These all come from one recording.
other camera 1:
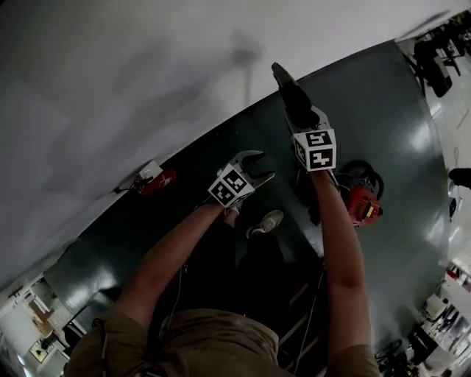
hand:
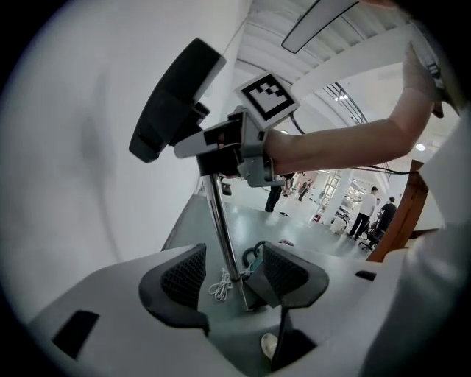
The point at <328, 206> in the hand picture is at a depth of 2.60 m.
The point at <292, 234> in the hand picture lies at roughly 1.78 m from the camera.
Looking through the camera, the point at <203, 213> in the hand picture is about 1.60 m away.
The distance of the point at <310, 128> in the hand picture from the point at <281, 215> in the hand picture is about 2.96 m.
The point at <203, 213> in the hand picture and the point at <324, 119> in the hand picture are 3.08 m apart.
